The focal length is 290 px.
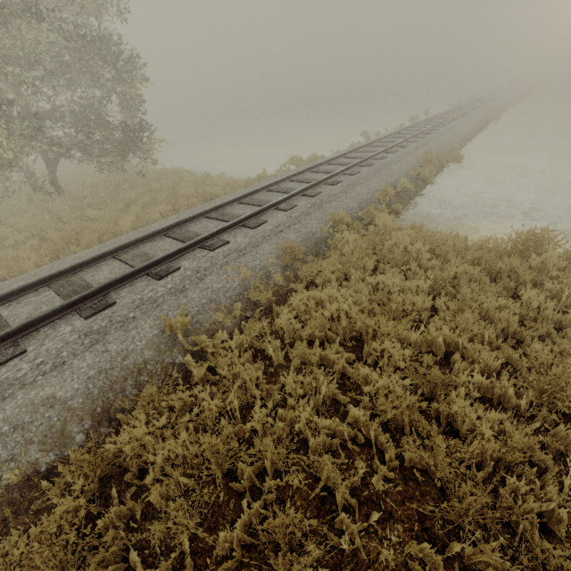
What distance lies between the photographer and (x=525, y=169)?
13.2 meters

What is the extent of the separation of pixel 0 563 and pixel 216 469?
2177 millimetres

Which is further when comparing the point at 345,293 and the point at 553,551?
the point at 345,293

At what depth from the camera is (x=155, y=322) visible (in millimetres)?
4871

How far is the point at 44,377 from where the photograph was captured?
160 inches

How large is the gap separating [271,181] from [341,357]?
8996mm

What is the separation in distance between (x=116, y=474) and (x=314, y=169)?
1178cm

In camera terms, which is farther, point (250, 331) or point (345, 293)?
point (345, 293)

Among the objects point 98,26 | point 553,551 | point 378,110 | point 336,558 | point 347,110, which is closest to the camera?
point 553,551

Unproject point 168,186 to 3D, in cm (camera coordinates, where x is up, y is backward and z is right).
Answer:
(462, -1327, -545)

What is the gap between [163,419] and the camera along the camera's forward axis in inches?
130

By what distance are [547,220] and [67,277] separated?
40.3 ft

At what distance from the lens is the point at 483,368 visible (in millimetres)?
3914

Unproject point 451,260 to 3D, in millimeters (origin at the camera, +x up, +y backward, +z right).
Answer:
(553, -6211, 3600)

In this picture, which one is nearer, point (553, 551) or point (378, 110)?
point (553, 551)

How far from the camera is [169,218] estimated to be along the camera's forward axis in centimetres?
938

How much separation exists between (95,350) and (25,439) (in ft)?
4.44

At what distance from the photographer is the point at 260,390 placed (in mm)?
4020

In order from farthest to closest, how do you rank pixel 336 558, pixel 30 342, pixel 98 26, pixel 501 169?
pixel 501 169, pixel 98 26, pixel 30 342, pixel 336 558

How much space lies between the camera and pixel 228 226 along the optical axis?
7.32m

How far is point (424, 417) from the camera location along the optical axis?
363cm

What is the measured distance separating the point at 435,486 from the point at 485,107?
3488 cm

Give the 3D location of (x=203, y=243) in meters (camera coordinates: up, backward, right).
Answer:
(1.02, -6.86, -1.96)
